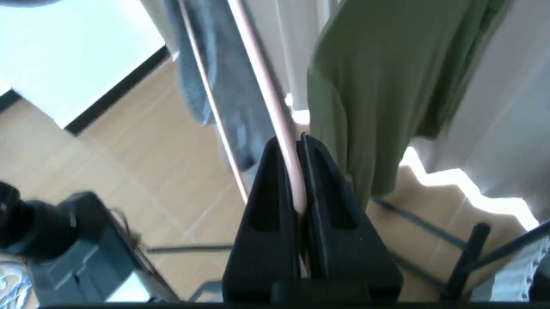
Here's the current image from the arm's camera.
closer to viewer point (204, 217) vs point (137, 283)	point (137, 283)
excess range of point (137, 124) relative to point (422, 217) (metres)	0.70
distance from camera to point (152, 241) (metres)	1.29
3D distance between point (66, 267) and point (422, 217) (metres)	1.02
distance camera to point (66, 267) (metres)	0.43
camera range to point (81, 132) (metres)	1.79
